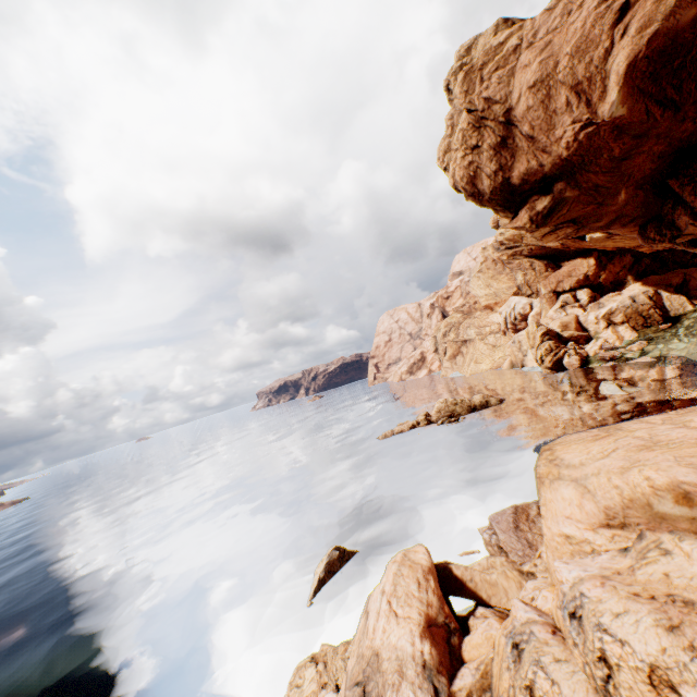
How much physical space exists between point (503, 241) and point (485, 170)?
4705cm

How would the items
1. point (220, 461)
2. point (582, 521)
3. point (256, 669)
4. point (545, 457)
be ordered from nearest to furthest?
point (582, 521)
point (545, 457)
point (256, 669)
point (220, 461)

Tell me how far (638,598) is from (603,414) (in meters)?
32.0

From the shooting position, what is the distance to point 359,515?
84.2 feet

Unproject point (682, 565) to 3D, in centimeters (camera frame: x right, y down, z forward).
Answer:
(453, 295, 473)

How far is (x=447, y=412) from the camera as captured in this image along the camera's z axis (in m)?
45.7

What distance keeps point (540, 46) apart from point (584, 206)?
12052 millimetres

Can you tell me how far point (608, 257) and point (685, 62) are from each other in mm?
47602

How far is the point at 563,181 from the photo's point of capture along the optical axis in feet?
90.1

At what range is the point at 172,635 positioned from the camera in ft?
60.7

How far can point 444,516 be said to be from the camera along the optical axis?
856 inches

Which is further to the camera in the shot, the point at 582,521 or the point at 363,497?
the point at 363,497

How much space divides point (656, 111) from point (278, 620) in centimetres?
3647

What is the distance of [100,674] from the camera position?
1719 centimetres

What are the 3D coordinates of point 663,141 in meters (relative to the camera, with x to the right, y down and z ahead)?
(22.05, -14.51, 24.38)

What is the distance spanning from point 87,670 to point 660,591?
25.6 m

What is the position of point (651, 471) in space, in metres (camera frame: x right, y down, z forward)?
(4.57, 1.84, 5.25)

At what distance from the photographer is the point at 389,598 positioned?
7.46 meters

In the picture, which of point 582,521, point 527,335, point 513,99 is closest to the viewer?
point 582,521

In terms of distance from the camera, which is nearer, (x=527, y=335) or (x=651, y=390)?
(x=651, y=390)

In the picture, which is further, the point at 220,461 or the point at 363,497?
the point at 220,461

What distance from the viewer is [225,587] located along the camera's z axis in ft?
70.8

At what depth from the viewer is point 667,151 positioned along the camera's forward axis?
2561 centimetres
